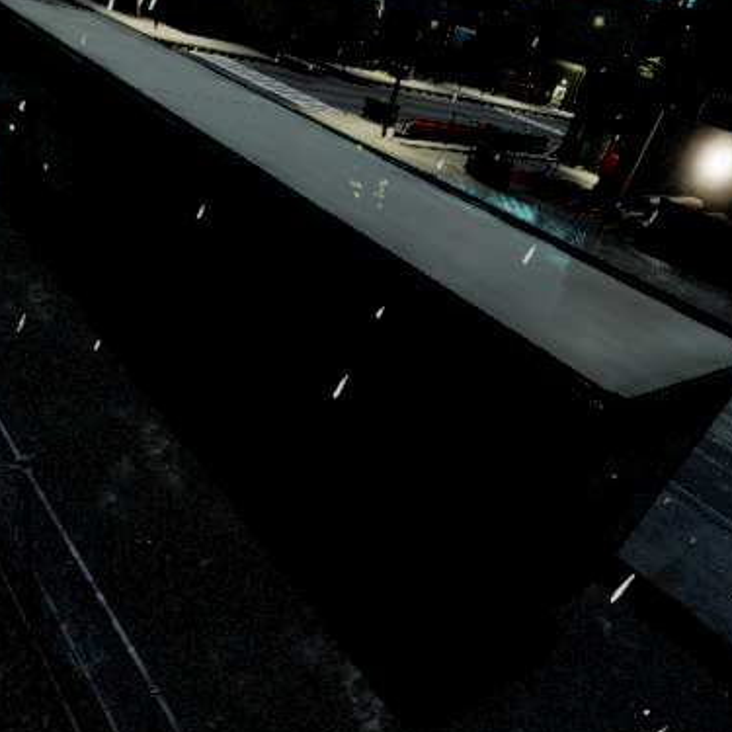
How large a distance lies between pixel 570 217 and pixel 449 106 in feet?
106

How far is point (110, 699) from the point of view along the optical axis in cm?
518

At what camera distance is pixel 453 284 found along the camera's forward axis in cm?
531

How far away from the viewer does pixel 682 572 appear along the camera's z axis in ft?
28.7

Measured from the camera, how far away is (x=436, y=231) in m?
6.57

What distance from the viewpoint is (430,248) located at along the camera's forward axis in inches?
236

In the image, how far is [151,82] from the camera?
30.8 feet

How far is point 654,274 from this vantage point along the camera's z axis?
927 inches

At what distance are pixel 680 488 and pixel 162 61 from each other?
11480 millimetres

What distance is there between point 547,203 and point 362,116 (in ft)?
40.9

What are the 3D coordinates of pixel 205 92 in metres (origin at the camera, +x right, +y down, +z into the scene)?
(-2.45, -4.05, 9.88)

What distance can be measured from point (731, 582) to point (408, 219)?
22.6 feet

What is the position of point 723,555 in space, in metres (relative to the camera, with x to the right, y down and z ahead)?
(5.28, 2.86, 9.39)

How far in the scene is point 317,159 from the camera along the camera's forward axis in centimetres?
798

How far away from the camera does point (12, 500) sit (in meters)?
6.89

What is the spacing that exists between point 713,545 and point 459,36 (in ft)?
292

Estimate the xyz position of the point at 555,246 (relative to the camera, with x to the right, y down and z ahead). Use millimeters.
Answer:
(2058, -1262, 7299)
